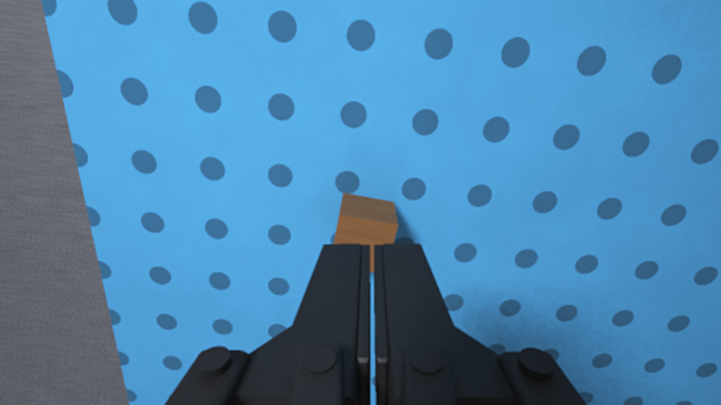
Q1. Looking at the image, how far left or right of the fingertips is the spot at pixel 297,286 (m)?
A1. Left: 0.055 meters

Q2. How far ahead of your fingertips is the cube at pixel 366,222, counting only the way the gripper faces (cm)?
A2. 11.7 centimeters

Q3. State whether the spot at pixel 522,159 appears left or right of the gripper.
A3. Right

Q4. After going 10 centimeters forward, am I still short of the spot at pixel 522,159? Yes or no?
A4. Yes

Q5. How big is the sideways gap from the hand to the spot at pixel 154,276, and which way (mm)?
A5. Left: 165 millimeters

